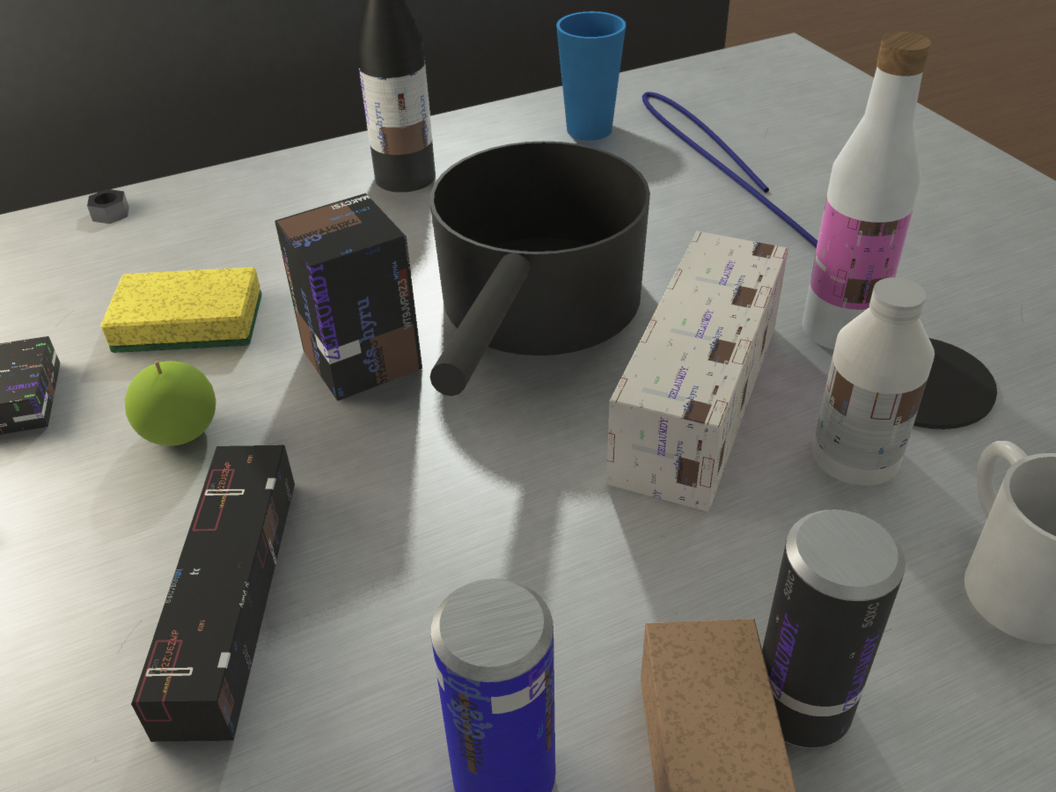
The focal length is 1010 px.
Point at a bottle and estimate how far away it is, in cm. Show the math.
Position in the image: (869, 194)
Edge pixels: (832, 348), (911, 32)
Apparent span = √((911 − 832)² + (348 − 32)²) = 326 px
Physical span ≈ 23.4 cm
Depth = focal length × physical span / apparent span = 1010 × 23.4 / 326 = 72.5 cm
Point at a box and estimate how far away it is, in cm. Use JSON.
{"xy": [695, 370], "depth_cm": 64.3}
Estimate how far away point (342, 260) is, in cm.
67.6
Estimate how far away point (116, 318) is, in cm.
78.3
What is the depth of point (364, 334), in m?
0.722
